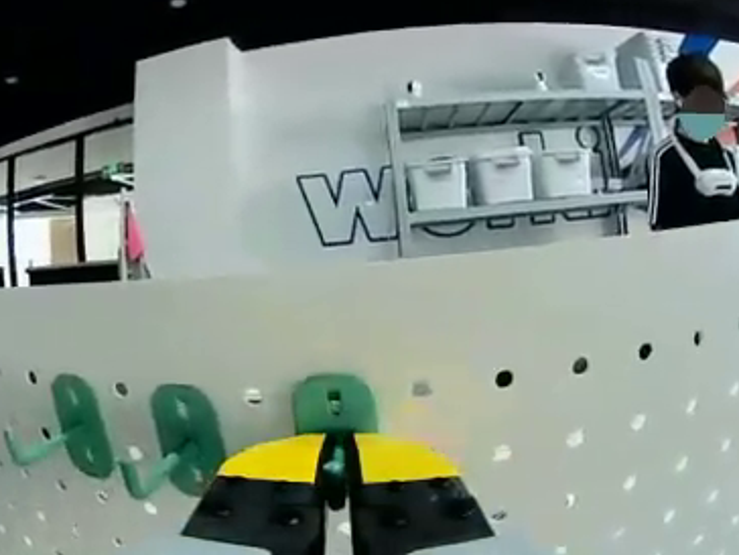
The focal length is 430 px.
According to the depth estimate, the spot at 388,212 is 2.6 metres from the camera.
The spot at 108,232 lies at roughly 3.2 metres from the camera.
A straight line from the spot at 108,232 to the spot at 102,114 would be 1.0 metres long.
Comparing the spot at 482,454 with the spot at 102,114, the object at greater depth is the spot at 102,114.
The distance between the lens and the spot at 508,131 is 2.5 metres.
